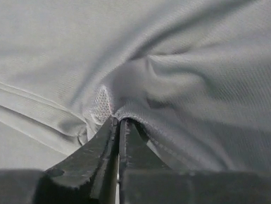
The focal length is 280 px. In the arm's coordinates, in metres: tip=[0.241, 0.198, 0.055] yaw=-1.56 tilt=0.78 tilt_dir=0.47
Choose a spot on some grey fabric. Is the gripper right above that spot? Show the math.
Grey fabric: at (195, 61)
Where the gripper would land: (140, 109)
Offset right in the image ~ 0.031 m
Offset up in the image ~ 0.030 m
Image right, in the arm's axes = (cos(yaw), sin(yaw)) = (cos(-1.56), sin(-1.56)) = (0.011, -1.000)
Image up, in the arm's axes = (-sin(yaw), cos(yaw)) = (1.000, 0.011)
Move = offset right * image right + offset up * image up = 0.031 * (0.011, -1.000) + 0.030 * (1.000, 0.011) = (0.030, -0.031) m
Goal = tip + move = (0.241, 0.198) + (0.030, -0.031) = (0.271, 0.167) m
Distance to move = sqrt(0.030**2 + (-0.031)**2) = 0.043 m
Lined up (within 0.02 m)? 0.043 >= 0.02, so no
